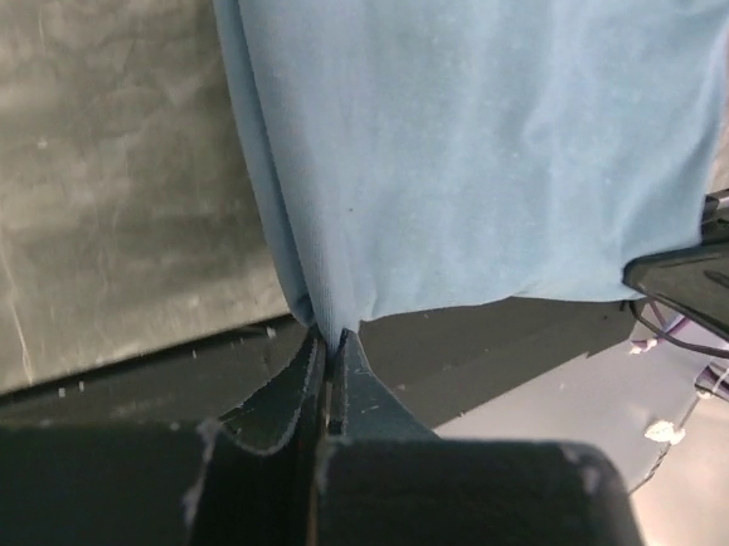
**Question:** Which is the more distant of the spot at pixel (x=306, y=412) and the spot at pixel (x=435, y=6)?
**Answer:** the spot at pixel (x=435, y=6)

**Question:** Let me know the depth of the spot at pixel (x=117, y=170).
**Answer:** 149 mm

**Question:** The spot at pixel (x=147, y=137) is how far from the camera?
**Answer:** 149 mm

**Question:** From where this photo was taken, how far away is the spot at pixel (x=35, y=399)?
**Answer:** 166 mm

